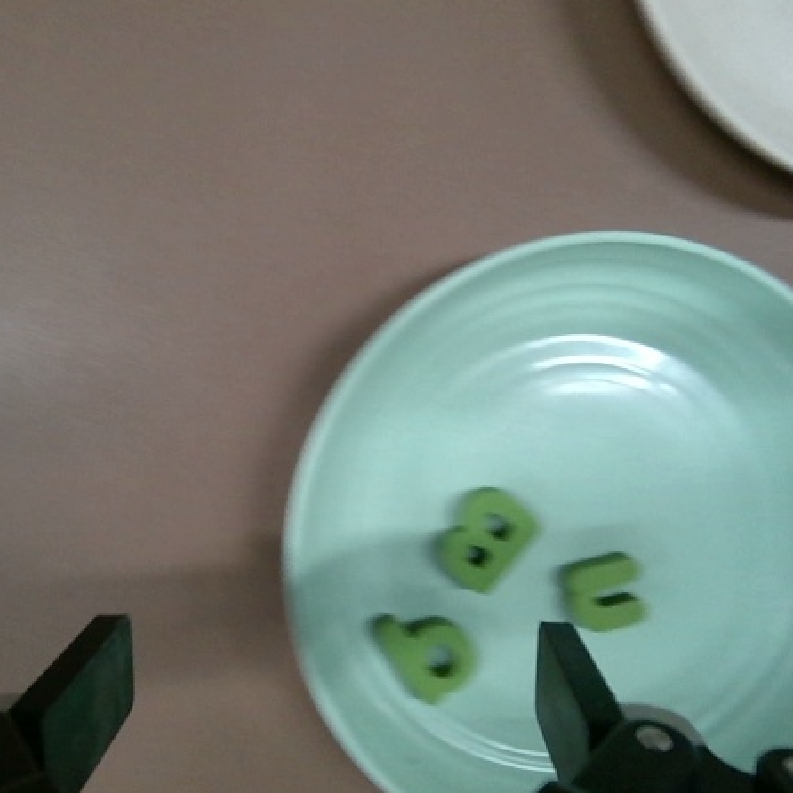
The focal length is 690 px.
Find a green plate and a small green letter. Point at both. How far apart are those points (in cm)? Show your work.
Green plate: at (671, 411), depth ≈ 23.1 cm
Small green letter: at (431, 653), depth ≈ 22.6 cm
Gap across the image ≈ 11.4 cm
Depth gap = 23.1 - 22.6 = 0.5 cm
Straight-line distance = sqrt(gap across the image^2 + depth gap^2) = sqrt(11.4^2 + 0.5^2) = 11.4 cm
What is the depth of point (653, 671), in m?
0.236
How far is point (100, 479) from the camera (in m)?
0.221
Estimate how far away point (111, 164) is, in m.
0.216
